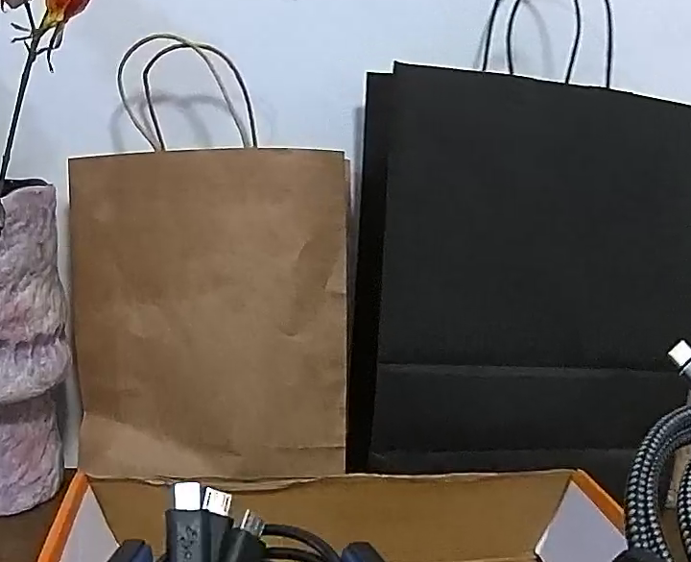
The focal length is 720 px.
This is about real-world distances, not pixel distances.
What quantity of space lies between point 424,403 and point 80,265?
0.900ft

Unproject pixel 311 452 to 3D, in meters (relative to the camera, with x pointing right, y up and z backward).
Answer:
(-0.024, -0.127, -0.520)

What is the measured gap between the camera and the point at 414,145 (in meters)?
0.465

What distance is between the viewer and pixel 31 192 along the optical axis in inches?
17.77

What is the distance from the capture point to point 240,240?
50.8 centimetres

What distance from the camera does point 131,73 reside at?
1.747 ft

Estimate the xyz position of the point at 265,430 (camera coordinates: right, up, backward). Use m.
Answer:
(-0.058, -0.109, -0.514)

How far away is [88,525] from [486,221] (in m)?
0.319

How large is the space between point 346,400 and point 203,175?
20.2cm

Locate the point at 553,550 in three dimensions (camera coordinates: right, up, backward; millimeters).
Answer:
(147, -179, -453)

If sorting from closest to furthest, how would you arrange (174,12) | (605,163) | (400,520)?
(400,520) → (605,163) → (174,12)

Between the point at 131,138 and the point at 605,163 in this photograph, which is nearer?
the point at 605,163

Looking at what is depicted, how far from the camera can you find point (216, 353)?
1.671 ft

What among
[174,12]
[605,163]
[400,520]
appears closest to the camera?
[400,520]

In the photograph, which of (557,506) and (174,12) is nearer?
(557,506)

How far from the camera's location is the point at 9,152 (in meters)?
0.500

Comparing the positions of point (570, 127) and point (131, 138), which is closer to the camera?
point (570, 127)

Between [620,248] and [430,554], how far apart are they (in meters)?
0.253

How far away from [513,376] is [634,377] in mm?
100

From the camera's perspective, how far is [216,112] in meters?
0.549

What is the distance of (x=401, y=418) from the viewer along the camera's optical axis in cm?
49.0

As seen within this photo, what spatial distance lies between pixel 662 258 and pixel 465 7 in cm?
25.1

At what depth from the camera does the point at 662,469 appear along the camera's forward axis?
0.568ft
